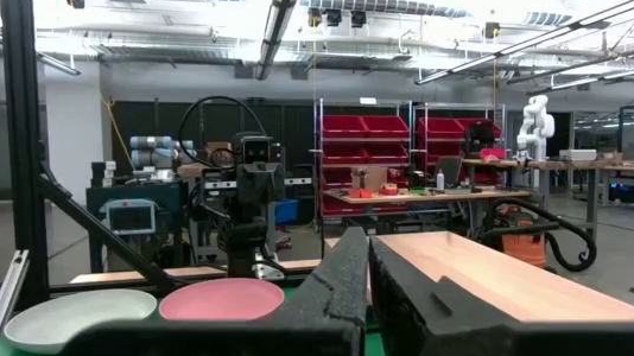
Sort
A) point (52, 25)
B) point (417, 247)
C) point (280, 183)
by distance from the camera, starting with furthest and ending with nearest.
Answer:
point (52, 25)
point (280, 183)
point (417, 247)

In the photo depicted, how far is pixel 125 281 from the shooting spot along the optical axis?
73.8 cm

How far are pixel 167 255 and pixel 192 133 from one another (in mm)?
1473

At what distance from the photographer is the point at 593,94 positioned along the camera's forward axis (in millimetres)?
5234

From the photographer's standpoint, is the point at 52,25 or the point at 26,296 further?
the point at 52,25

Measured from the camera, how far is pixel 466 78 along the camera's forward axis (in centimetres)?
531.8

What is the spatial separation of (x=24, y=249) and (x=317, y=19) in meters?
4.129

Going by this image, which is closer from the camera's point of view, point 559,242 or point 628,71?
point 559,242

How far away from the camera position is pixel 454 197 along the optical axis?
315.2 centimetres

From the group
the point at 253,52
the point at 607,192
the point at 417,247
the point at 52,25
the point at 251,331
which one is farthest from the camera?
the point at 607,192

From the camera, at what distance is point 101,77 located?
479.7 centimetres

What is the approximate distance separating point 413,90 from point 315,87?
53.35 inches

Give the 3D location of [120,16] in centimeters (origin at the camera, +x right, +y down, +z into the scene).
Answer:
(-208.4, -172.1, 407.2)

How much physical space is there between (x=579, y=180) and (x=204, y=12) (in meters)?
5.201

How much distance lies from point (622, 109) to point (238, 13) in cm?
509.3

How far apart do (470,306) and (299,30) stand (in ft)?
15.540

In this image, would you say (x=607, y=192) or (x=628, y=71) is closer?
(x=628, y=71)

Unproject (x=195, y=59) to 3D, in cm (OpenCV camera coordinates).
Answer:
(-150.9, -146.8, 477.8)

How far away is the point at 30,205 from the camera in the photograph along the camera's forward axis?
65.6 centimetres

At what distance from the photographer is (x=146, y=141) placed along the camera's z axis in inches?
102.83

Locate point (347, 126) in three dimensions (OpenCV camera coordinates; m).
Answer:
(0.317, -0.536, 3.993)

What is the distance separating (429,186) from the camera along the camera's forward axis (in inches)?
141.34

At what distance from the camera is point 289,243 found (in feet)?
12.330
